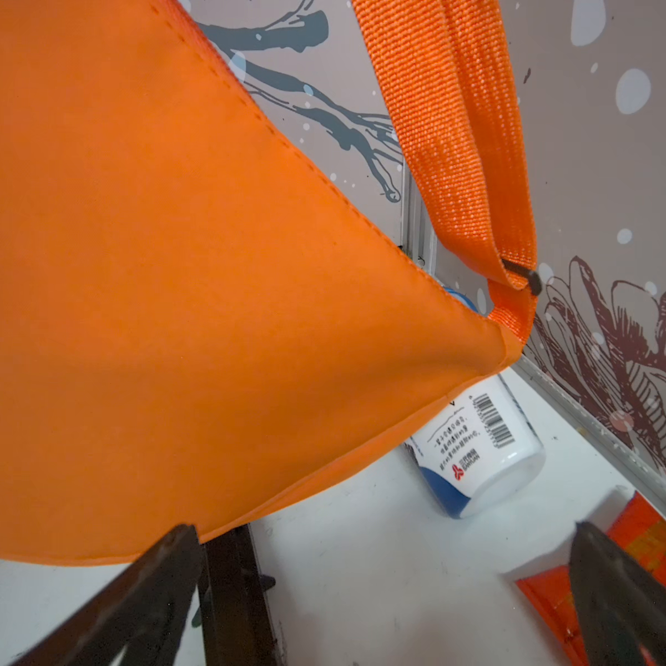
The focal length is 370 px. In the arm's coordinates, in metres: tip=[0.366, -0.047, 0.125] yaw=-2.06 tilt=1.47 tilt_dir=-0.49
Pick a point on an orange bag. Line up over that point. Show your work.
Orange bag: pixel (147, 345)
Where the gripper would land: below the picture
Offset right in the picture ≈ -0.068 m
Offset up in the picture ≈ 0.033 m
Picture right, in the arm's axes = (cos(yaw), sin(yaw)) = (cos(-2.06), sin(-2.06)) = (-0.470, -0.883)
Picture up, in the arm's axes = (-sin(yaw), cos(yaw)) = (0.883, -0.470)
Move = offset right × picture right + offset up × picture up = -0.068 × (-0.470, -0.883) + 0.033 × (0.883, -0.470) = (0.061, 0.045) m
Goal = tip + move = (0.366, -0.047) + (0.061, 0.045) = (0.427, -0.002) m
Distance to move = √(0.061² + 0.045²) = 0.076 m
Lined up to begin with (within 0.02 m)? 0.076 ≥ 0.02, so no
